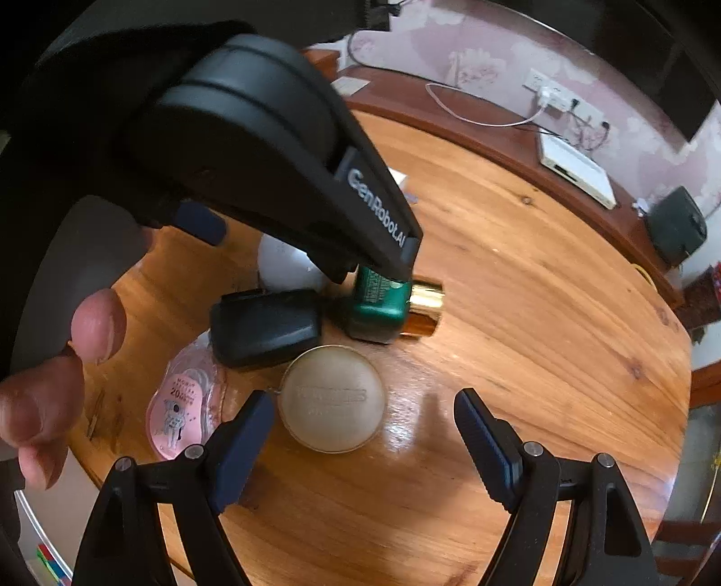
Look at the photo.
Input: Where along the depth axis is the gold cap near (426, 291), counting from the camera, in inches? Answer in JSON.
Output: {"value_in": 5.0}
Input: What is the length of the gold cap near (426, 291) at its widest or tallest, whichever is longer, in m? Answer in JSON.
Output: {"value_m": 0.029}
